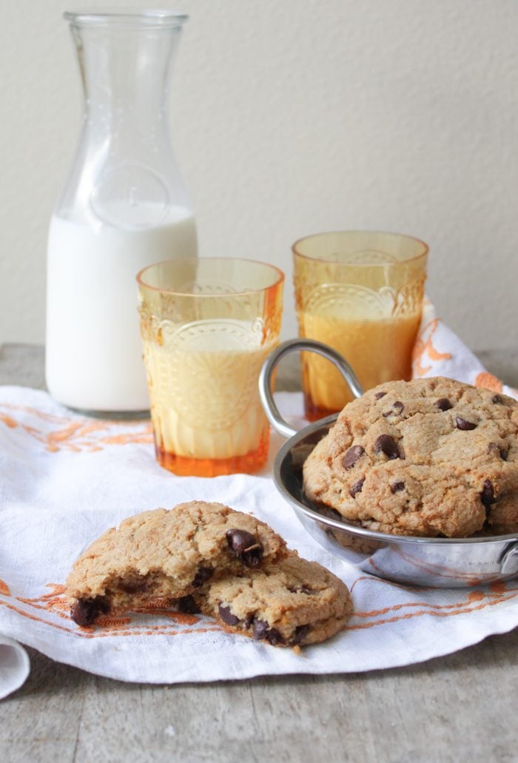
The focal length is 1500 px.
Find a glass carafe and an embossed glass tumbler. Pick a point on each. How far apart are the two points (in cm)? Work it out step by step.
Glass carafe: at (113, 209), depth ~ 82.6 cm
Embossed glass tumbler: at (209, 360), depth ~ 77.4 cm
Gap in the image plane ~ 10.0 cm
Depth gap = 82.6 - 77.4 = 5.2 cm
Straight-line distance = sqrt(gap in the image plane**2 + depth gap**2) = sqrt(10.0**2 + 5.2**2) = 11.3 cm
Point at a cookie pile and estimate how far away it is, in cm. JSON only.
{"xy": [208, 574], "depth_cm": 63.5}
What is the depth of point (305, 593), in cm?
63.0
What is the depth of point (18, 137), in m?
1.01
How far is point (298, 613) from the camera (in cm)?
61.7
